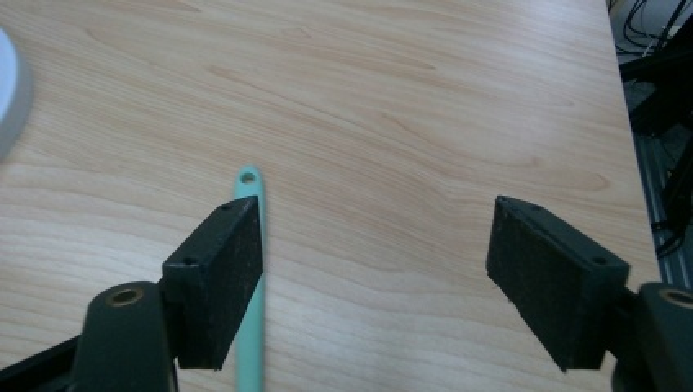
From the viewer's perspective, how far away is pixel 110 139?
0.641ft

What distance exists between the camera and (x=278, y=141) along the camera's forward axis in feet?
0.67

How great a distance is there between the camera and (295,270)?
0.17 meters

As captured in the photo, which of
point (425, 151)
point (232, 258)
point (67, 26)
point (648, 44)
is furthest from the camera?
point (648, 44)

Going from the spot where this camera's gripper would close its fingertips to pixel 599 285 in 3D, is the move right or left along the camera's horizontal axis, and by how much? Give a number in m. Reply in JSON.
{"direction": "right", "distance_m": 0.038}

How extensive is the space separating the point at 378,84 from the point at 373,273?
0.13 meters

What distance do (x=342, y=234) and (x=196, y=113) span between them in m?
0.12

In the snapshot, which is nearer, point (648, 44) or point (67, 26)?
point (67, 26)

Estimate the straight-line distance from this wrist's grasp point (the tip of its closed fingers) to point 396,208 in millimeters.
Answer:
79

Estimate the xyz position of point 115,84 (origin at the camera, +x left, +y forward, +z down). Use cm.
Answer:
(14.2, 21.7, -6.9)

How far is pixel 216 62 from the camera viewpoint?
0.23 metres

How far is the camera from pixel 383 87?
0.778 ft

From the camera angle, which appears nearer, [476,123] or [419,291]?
[419,291]

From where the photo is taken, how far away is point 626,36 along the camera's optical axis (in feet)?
4.53

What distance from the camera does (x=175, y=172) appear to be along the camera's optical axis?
0.19m

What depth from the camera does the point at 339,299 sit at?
16.2cm

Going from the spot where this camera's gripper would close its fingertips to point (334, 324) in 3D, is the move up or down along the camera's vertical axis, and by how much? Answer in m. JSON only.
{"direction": "down", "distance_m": 0.050}

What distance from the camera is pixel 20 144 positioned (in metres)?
0.19

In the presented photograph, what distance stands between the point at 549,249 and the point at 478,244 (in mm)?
111

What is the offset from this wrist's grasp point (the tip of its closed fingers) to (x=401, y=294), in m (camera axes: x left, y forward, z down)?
(-0.017, 0.053, 0.040)

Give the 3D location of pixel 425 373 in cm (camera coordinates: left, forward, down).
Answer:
(-3.4, 14.9, 7.5)

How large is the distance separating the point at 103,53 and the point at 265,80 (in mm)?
108

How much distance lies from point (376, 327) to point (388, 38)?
0.681 feet

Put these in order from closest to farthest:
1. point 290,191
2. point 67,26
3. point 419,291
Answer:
point 419,291 < point 290,191 < point 67,26

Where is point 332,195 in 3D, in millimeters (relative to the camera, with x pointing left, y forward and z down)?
(7, 190, 0)

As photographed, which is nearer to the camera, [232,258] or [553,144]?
[232,258]

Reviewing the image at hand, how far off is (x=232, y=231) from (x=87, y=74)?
211mm
